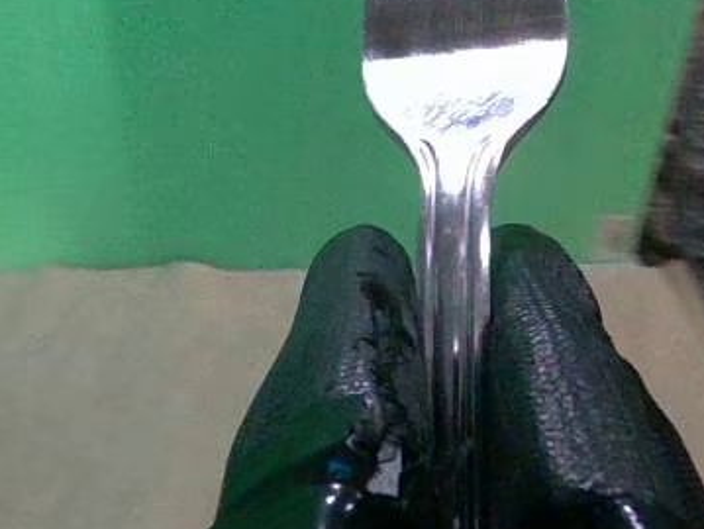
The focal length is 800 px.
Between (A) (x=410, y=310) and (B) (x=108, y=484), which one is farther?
(B) (x=108, y=484)

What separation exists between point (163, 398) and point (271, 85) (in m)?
0.14

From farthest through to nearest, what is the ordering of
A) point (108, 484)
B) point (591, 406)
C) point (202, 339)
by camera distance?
point (202, 339)
point (108, 484)
point (591, 406)

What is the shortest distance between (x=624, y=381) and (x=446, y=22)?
57 mm

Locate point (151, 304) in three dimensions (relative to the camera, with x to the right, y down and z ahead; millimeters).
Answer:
(-95, 19, 385)

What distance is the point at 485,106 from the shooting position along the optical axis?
100 millimetres

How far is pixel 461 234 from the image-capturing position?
92mm

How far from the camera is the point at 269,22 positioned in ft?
1.06

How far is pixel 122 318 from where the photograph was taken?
1.239ft

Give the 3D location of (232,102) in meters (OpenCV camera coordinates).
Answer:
(-0.052, -0.071, 0.344)

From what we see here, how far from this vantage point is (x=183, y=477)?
305 mm

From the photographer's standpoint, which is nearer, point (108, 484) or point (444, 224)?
point (444, 224)

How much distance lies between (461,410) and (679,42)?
0.30m

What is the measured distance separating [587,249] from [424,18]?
0.995 feet

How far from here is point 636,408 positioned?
0.07 metres

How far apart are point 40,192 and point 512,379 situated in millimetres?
344

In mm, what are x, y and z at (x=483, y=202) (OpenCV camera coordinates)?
(16, -7, 94)

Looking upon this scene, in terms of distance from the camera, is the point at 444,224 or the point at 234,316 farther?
the point at 234,316

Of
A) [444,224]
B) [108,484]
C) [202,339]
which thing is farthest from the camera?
[202,339]

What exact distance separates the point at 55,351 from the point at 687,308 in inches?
11.73

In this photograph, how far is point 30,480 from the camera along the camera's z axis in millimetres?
303

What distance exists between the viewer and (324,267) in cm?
8.8

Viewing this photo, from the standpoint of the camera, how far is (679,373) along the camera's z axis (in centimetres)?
35.2
